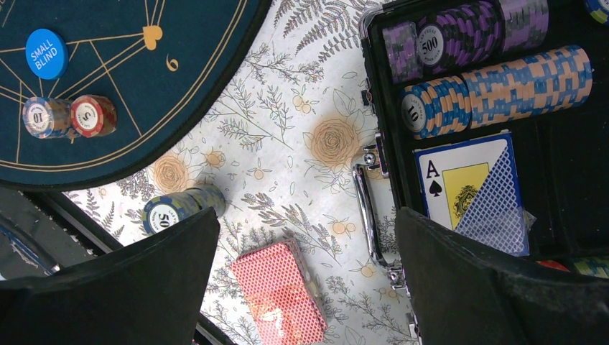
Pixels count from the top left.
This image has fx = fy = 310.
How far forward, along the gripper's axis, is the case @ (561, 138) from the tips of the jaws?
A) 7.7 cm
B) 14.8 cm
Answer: A)
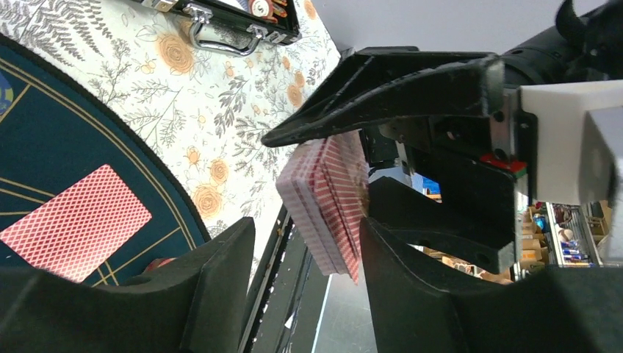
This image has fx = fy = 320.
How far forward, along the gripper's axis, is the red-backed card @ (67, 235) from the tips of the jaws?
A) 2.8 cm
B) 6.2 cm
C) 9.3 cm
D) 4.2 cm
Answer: D)
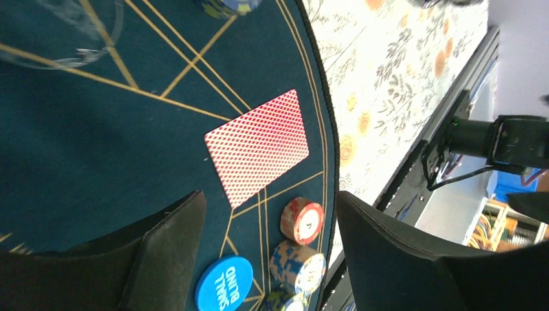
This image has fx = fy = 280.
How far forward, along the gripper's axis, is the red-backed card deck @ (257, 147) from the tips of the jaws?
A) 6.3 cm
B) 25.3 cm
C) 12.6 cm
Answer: A)
